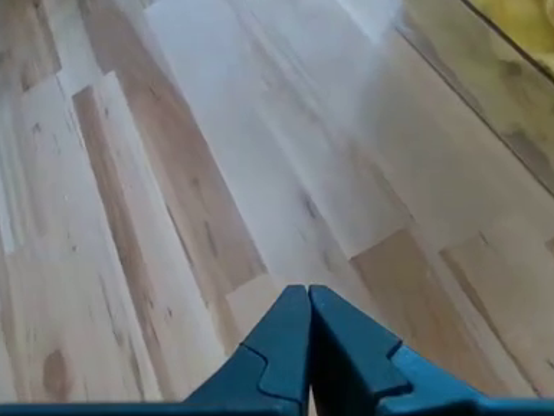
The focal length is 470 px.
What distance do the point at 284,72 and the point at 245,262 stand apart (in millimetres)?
143

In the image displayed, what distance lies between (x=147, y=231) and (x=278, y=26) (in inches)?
7.21

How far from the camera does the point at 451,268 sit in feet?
0.82

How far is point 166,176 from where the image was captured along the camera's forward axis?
33.1 cm

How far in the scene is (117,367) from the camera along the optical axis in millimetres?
280

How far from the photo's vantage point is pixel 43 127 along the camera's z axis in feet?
1.29

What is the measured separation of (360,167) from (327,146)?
28 mm

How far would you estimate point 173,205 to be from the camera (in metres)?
0.32

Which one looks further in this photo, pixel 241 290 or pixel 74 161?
pixel 74 161

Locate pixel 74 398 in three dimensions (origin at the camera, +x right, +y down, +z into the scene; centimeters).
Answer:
(-12.5, 11.7, 28.0)

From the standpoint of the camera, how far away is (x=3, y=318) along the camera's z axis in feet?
1.05

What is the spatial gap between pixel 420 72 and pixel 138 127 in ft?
0.68

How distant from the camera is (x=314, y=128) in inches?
12.27

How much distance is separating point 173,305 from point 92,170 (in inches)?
5.35

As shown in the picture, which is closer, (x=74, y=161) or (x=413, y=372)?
(x=413, y=372)

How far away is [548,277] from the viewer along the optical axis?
233 mm

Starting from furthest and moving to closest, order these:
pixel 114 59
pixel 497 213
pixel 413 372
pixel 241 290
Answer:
pixel 114 59
pixel 241 290
pixel 497 213
pixel 413 372

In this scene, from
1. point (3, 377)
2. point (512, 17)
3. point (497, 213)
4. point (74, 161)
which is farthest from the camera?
point (74, 161)

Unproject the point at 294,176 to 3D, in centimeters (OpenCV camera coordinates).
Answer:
(1.1, -2.0, 30.1)

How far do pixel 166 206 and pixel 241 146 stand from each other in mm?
66

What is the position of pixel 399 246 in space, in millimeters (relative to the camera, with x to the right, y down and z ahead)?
(68, 22, 262)

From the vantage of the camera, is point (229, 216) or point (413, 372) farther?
point (229, 216)

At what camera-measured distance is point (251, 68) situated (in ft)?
1.15
